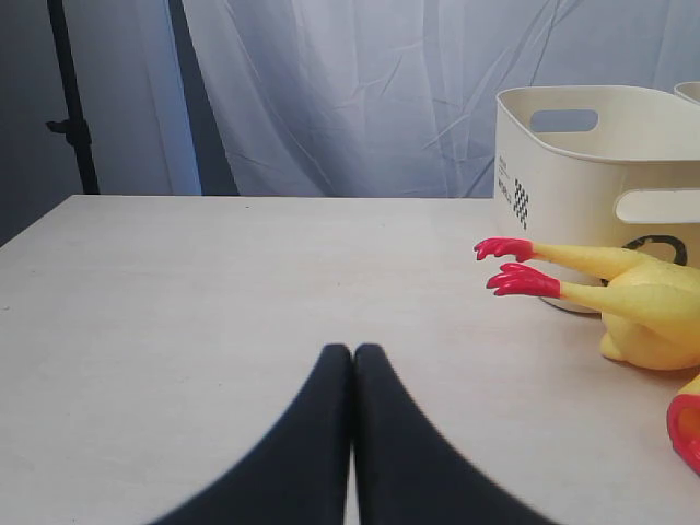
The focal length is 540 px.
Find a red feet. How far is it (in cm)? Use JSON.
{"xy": [499, 246], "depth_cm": 39.1}
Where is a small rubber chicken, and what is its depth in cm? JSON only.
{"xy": [648, 303], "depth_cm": 35.4}
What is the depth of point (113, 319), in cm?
47.4
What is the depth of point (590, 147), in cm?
63.0
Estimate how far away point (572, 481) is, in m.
0.32
